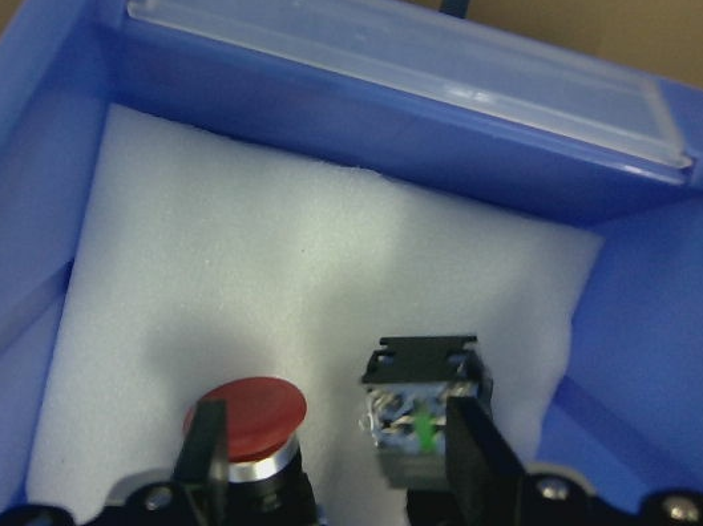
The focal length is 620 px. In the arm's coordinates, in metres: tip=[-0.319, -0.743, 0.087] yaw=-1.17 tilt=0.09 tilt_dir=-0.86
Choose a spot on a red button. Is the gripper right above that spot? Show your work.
Red button: pixel (267, 407)
Going straight down, the gripper lands at: (311, 362)
Gap right in the picture ≈ -0.016 m
Gap up in the picture ≈ -0.005 m
Picture right, in the arm's axes = (cos(yaw), sin(yaw)) = (cos(-1.17), sin(-1.17)) = (0.390, -0.921)
Picture up, in the arm's axes = (-sin(yaw), cos(yaw)) = (0.921, 0.390)
Move = gap right × picture right + gap up × picture up = -0.016 × (0.390, -0.921) + (-0.005) × (0.921, 0.390) = (-0.011, 0.013) m
New position = tip + move = (-0.319, -0.743) + (-0.011, 0.013) = (-0.330, -0.730) m
Distance to move = √((-0.011)² + 0.013²) = 0.017 m
Lined up (within 0.02 m)? 0.017 < 0.02, so yes
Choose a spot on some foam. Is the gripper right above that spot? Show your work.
Foam: pixel (235, 259)
Going straight down, the gripper lands at: (311, 362)
Gap right in the picture ≈ -0.024 m
Gap up in the picture ≈ 0.037 m
Picture right, in the arm's axes = (cos(yaw), sin(yaw)) = (cos(-1.17), sin(-1.17)) = (0.390, -0.921)
Picture up, in the arm's axes = (-sin(yaw), cos(yaw)) = (0.921, 0.390)
Move = gap right × picture right + gap up × picture up = -0.024 × (0.390, -0.921) + 0.037 × (0.921, 0.390) = (0.025, 0.037) m
New position = tip + move = (-0.319, -0.743) + (0.025, 0.037) = (-0.294, -0.706) m
Distance to move = √(0.025² + 0.037²) = 0.045 m
Lined up (within 0.02 m)? 0.045 ≥ 0.02, so no
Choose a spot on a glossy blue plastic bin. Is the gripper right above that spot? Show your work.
Glossy blue plastic bin: pixel (156, 21)
Going straight down, the gripper lands at: (311, 362)
Gap right in the picture ≈ -0.042 m
Gap up in the picture ≈ 0.106 m
Picture right, in the arm's axes = (cos(yaw), sin(yaw)) = (cos(-1.17), sin(-1.17)) = (0.390, -0.921)
Picture up, in the arm's axes = (-sin(yaw), cos(yaw)) = (0.921, 0.390)
Move = gap right × picture right + gap up × picture up = -0.042 × (0.390, -0.921) + 0.106 × (0.921, 0.390) = (0.081, 0.080) m
New position = tip + move = (-0.319, -0.743) + (0.081, 0.080) = (-0.238, -0.663) m
Distance to move = √(0.081² + 0.080²) = 0.114 m
Lined up (within 0.02 m)? 0.114 ≥ 0.02, so no
